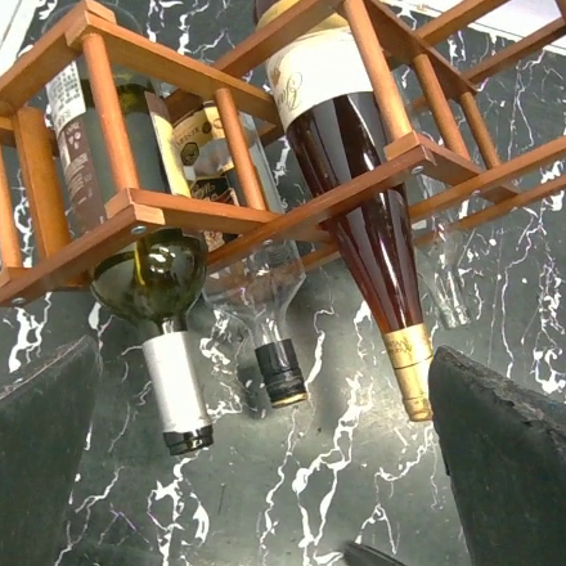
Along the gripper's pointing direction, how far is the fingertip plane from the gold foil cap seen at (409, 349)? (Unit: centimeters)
9.2
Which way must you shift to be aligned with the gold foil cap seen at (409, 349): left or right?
right
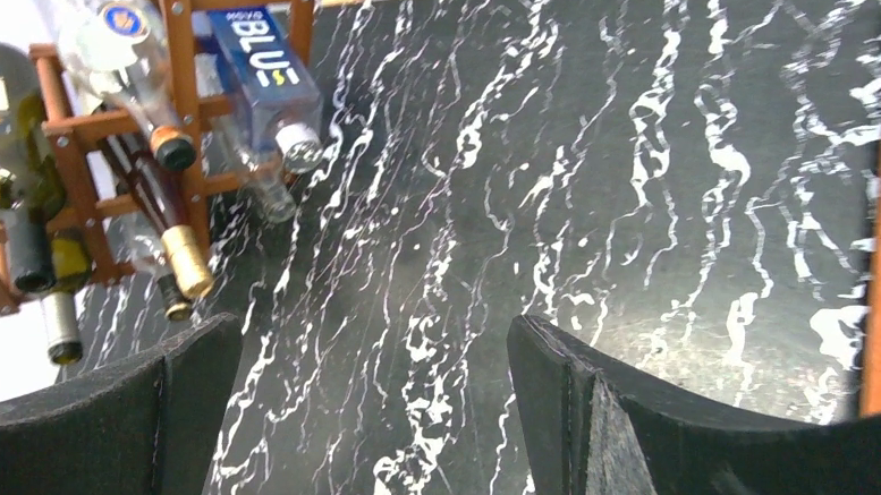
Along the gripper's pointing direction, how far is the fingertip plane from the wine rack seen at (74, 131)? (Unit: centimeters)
27.7
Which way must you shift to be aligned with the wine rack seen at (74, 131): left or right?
left
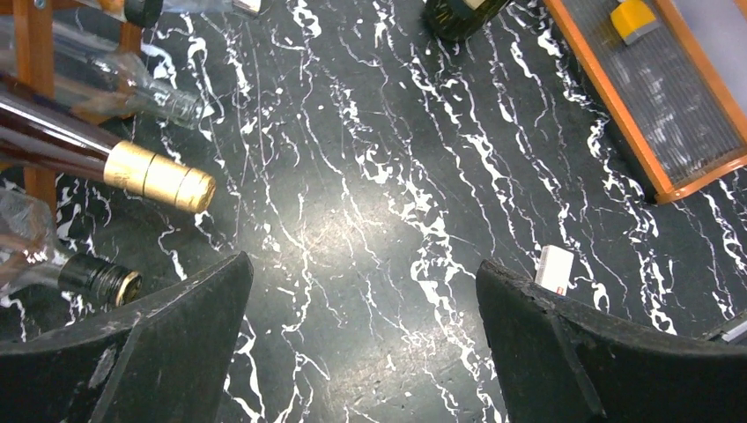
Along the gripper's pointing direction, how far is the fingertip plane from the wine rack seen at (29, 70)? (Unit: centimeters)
15.3
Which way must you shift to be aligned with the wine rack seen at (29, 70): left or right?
left
